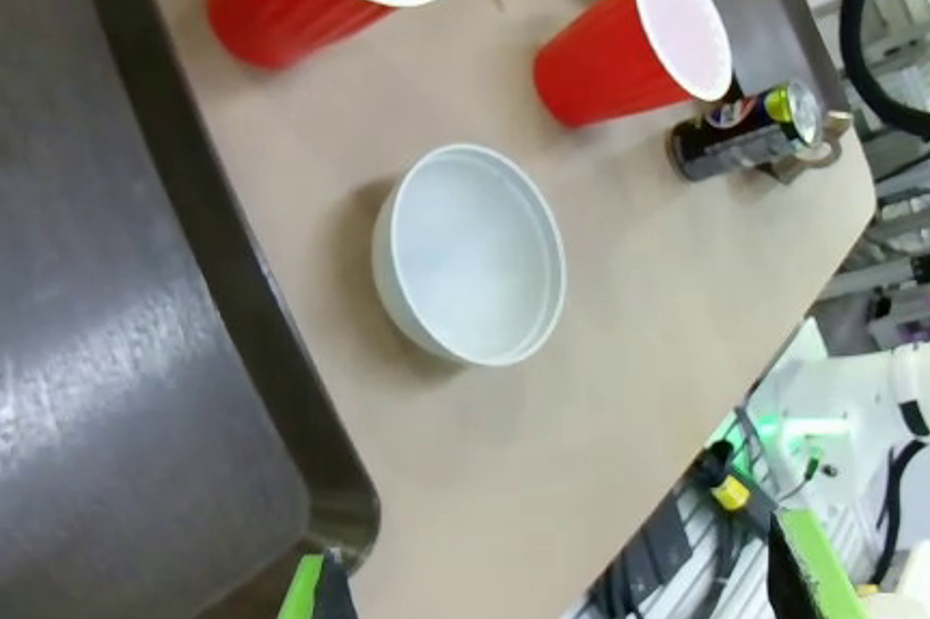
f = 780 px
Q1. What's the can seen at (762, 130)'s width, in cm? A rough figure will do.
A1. About 5 cm across.

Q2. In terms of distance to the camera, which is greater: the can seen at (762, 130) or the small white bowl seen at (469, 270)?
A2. That would be the can.

